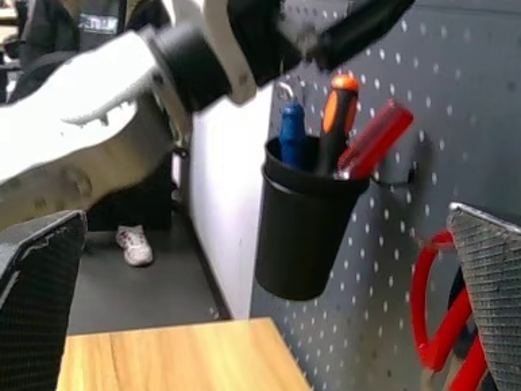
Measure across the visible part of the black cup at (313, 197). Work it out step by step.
Physical span ≈ 13.6 cm
Edge pixels: (306, 299), (318, 139)
Apparent span = sqrt((318 - 306)^2 + (299 - 139)^2) = 160 px
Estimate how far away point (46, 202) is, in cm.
24.8
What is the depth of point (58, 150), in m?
0.236
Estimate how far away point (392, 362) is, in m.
0.451
